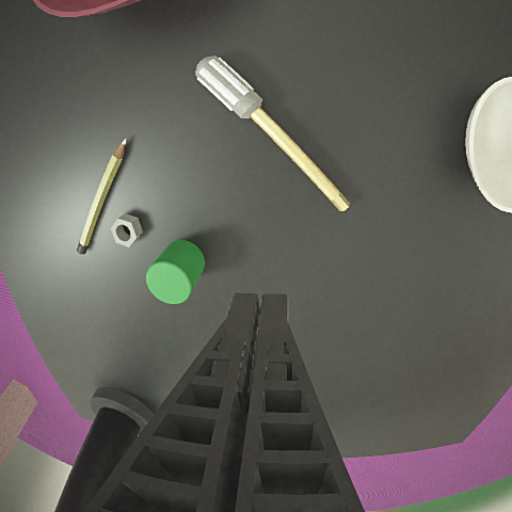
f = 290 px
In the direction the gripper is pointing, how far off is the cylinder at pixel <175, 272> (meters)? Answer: 0.062m forward.
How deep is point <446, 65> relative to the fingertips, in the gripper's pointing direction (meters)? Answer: 0.097m or so.
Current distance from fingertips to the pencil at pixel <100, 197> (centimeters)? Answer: 15.1cm in a straight line.
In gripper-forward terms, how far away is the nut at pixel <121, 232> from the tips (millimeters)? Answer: Close to 91mm.
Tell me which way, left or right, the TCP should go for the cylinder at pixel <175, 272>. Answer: I'm going with left.
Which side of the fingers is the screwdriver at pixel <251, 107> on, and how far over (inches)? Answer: Approximately 0.5in to the left.
